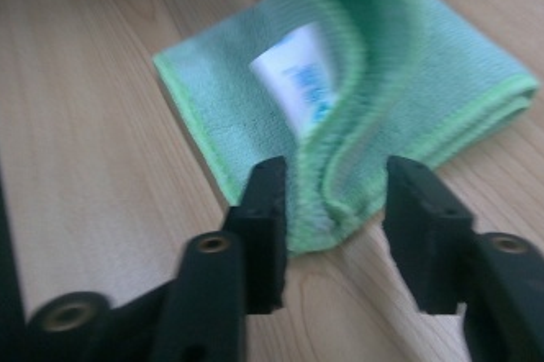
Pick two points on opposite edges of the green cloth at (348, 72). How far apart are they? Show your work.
Physical size ≈ 13.4 cm
Edges: (211, 171), (443, 5)
Apparent size = √((443 − 211)² + (171 − 5)²) = 285 px
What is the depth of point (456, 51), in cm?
15.7
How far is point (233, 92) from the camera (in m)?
0.169
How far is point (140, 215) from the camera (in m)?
0.152
